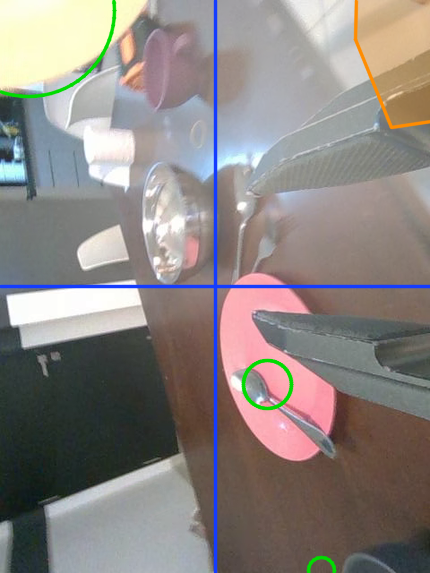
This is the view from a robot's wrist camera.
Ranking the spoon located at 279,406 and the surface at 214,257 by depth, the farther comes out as the surface at 214,257.
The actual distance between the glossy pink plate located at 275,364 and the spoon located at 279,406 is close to 4.8 cm.
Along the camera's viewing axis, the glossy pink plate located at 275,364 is 43.1 cm out.
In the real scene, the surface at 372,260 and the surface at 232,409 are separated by 36.2 cm, point to point.
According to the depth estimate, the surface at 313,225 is 35.1 cm from the camera.
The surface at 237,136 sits 44.4 cm from the camera.
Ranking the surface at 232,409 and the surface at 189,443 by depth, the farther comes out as the surface at 189,443.
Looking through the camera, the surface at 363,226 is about 30.1 cm away.
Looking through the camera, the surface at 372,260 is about 29.7 cm away.
